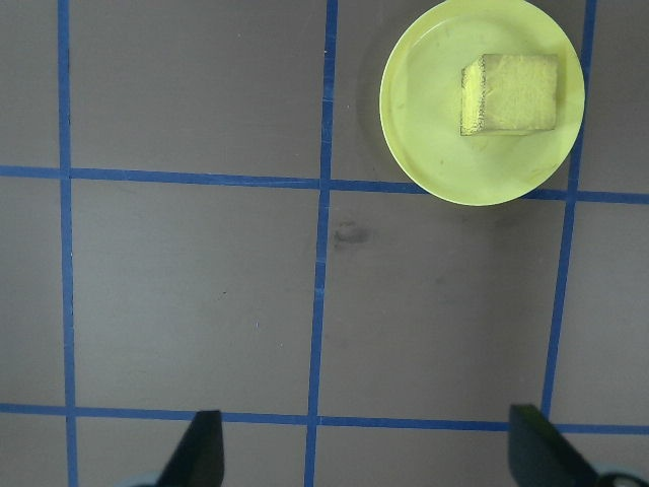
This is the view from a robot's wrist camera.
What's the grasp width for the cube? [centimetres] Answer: 7.8 cm
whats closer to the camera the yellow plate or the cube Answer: the cube
